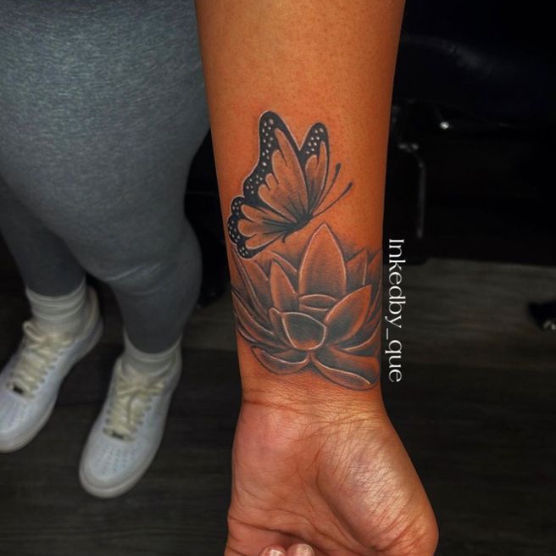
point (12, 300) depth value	156.7 cm
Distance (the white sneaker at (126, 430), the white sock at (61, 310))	17.3 cm
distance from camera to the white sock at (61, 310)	141.4 cm
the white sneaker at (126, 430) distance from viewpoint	143.4 cm
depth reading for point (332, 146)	86.2 cm
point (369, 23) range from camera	83.4 cm
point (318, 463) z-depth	93.0 cm
